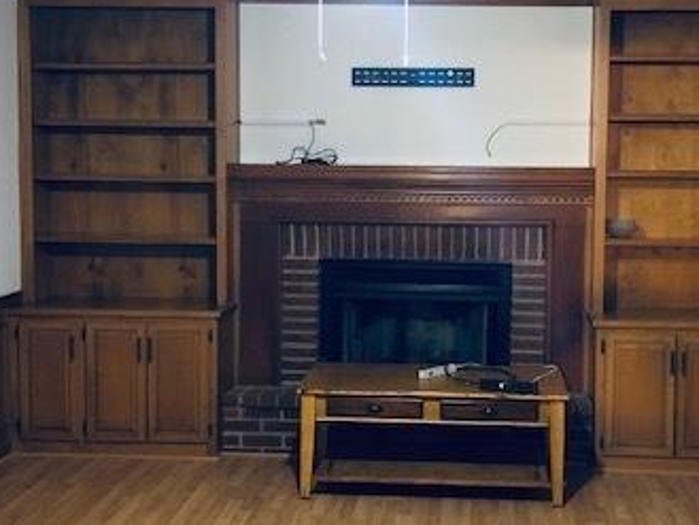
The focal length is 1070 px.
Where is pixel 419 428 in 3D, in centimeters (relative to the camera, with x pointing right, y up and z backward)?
(36, -84, -537)

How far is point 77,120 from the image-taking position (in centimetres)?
564

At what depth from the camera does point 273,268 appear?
18.5 ft

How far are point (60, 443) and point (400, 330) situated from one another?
5.97 feet

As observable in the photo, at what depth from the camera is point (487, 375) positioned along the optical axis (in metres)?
4.76

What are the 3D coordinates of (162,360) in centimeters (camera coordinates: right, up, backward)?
(-93, -49, -543)

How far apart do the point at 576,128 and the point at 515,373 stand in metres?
1.41

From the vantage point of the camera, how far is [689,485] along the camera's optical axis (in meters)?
4.98

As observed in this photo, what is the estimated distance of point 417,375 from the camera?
16.1 ft

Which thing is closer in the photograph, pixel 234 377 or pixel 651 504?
pixel 651 504

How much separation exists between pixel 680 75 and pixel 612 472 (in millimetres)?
2067

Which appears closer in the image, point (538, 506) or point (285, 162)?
point (538, 506)

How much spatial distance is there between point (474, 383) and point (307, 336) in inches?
49.2

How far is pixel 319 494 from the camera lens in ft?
16.0

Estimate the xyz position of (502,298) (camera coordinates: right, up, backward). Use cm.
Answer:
(80, -19, -551)

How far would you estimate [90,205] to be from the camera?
5862mm

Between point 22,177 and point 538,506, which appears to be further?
point 22,177

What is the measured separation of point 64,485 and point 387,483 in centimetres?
150

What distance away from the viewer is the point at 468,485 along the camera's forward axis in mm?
4771

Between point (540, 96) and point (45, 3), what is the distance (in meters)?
2.57

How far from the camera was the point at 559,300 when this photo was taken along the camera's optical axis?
18.1 ft
